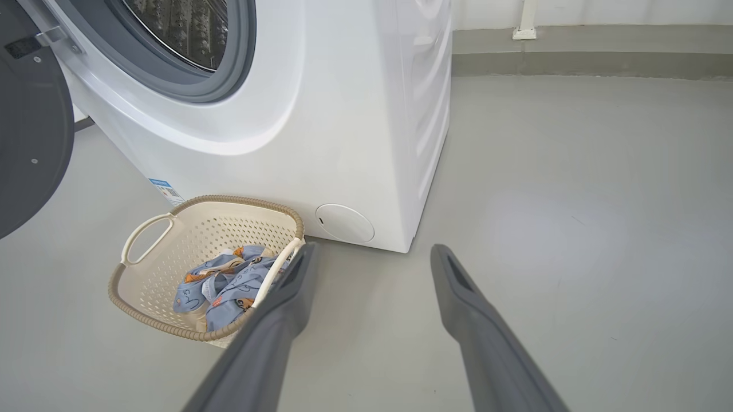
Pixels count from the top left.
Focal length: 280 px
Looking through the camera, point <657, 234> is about 468 mm away.
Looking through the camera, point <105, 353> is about 511 mm away.
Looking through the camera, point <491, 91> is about 874 mm away.
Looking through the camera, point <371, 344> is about 439 mm away.
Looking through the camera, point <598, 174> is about 578 mm away.
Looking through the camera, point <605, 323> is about 396 mm away.
